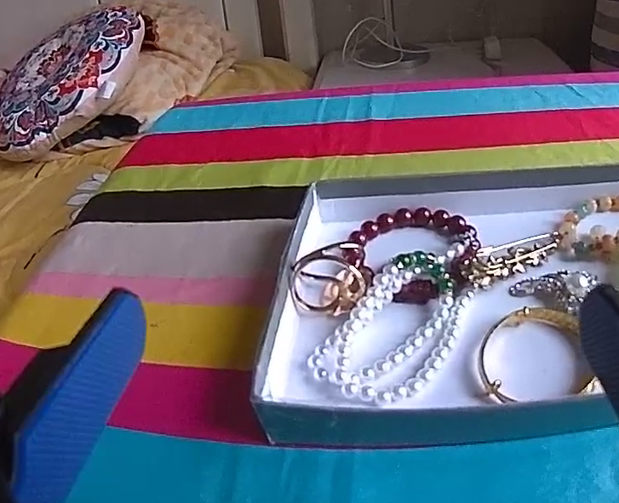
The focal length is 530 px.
distant one of the spot at (346, 254), the spot at (242, 391): the spot at (346, 254)
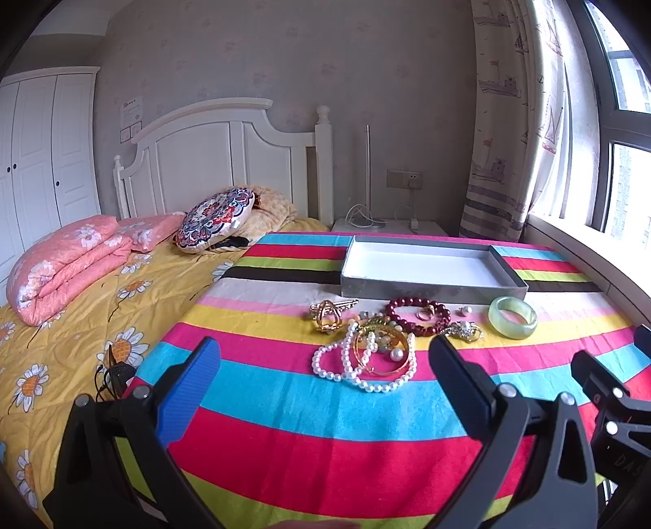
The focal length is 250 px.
distant one of the spot at (409, 106), the spot at (461, 431): the spot at (409, 106)
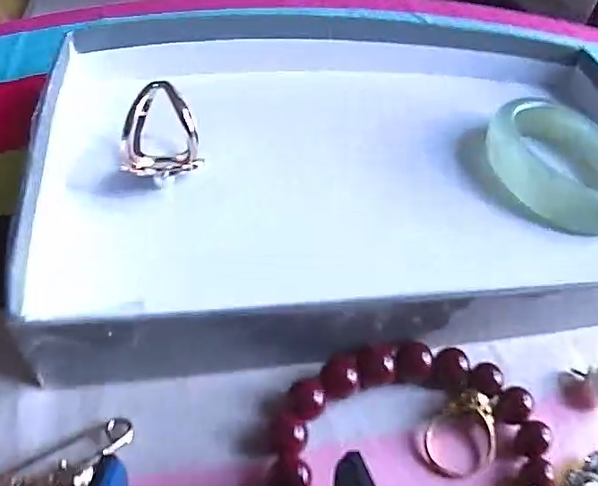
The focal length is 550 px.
distant one of the spot at (285, 338), the spot at (171, 249): the spot at (171, 249)
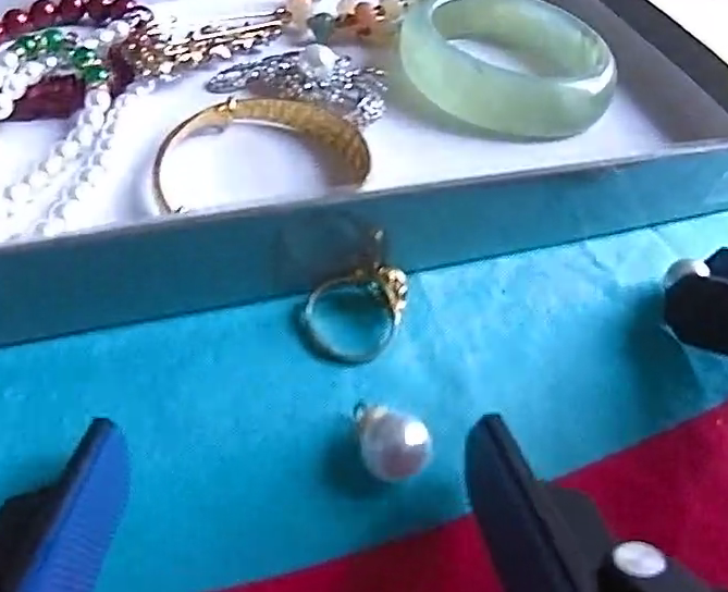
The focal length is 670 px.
distant one of the spot at (390, 590), the spot at (15, 15): the spot at (15, 15)
